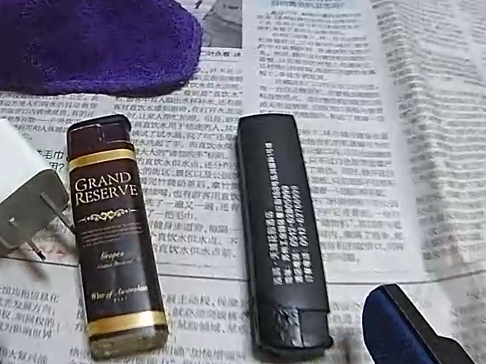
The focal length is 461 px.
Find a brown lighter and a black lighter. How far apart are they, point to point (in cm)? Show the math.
Brown lighter: at (118, 238), depth ≈ 13.4 cm
Black lighter: at (282, 234), depth ≈ 13.0 cm
Gap in the image plane ≈ 4.8 cm
Depth gap = 13.4 - 13.0 = 0.4 cm
Total distance = sqrt(gap in the image plane^2 + depth gap^2) = sqrt(4.8^2 + 0.4^2) = 4.8 cm
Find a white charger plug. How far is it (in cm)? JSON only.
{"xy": [9, 189], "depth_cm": 12.8}
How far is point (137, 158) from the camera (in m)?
0.155
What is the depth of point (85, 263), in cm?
13.1
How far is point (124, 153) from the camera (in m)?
0.151
